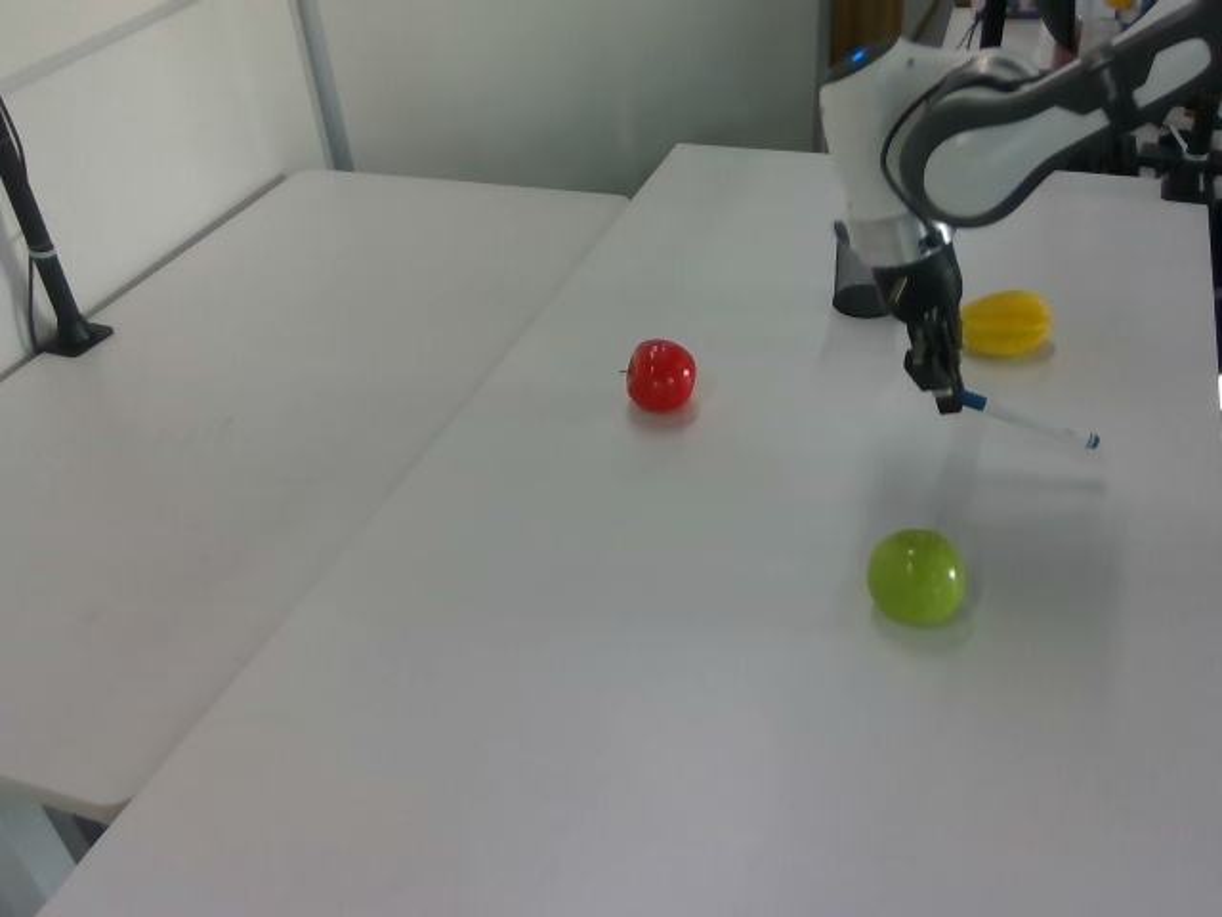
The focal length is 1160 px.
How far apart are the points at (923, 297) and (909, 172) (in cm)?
17.1
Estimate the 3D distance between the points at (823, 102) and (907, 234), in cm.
13.5
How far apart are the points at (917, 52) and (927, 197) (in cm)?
14.3
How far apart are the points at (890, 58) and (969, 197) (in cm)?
15.1
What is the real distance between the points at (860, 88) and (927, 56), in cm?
6.1
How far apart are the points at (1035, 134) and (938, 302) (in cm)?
22.4
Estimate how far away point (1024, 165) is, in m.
0.864
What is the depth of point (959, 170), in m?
0.873
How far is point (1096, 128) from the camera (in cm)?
84.2
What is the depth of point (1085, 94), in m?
0.830
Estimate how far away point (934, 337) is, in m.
1.074
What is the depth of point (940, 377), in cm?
107.7
